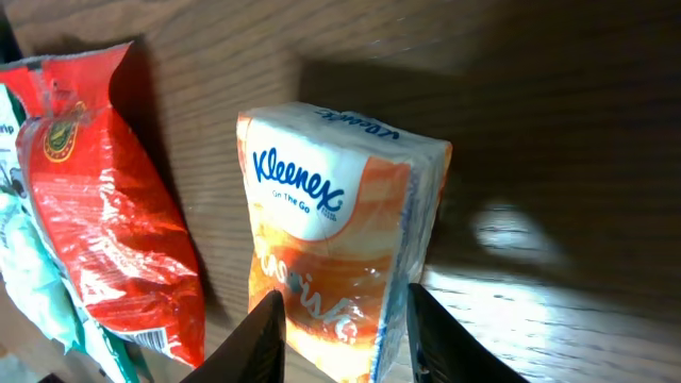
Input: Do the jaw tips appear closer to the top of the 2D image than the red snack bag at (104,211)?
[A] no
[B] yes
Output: [A] no
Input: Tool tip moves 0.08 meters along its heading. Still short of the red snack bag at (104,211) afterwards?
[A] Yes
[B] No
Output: [B] No
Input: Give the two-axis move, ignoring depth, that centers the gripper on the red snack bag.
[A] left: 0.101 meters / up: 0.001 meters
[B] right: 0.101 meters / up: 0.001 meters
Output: [A] left: 0.101 meters / up: 0.001 meters
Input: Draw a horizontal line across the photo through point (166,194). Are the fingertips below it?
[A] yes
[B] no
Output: [A] yes
